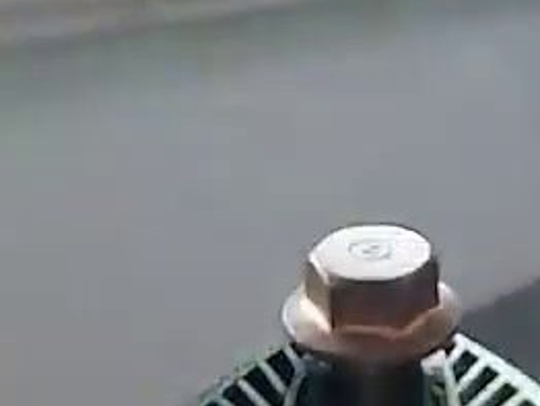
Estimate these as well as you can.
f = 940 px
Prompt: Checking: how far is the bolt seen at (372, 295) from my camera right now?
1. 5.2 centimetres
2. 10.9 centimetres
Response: 2

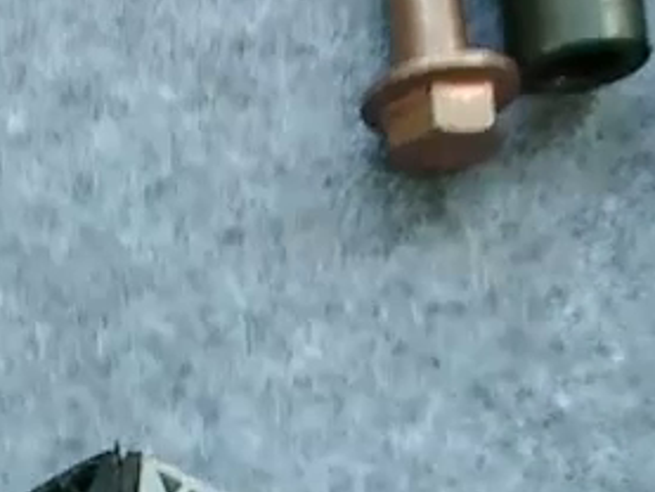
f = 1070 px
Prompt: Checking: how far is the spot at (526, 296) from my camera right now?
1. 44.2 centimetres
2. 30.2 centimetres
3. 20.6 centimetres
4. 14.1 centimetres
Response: 4

